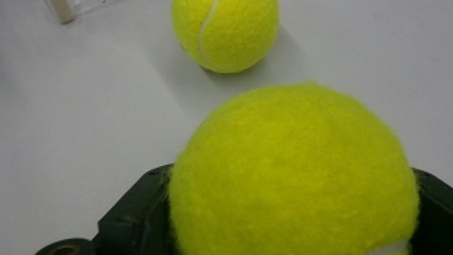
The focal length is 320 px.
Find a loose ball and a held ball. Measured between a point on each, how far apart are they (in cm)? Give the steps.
Loose ball: pixel (225, 28), depth ≈ 17.0 cm
Held ball: pixel (293, 203), depth ≈ 6.8 cm
Offset across the image ≈ 8.6 cm
Depth offset = 17.0 - 6.8 = 10.2 cm
Total distance = √(offset across the image² + depth offset²) = √(8.6² + 10.2²) = 13.3 cm
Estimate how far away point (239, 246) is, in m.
0.07
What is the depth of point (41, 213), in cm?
18.1
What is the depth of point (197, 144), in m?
0.08
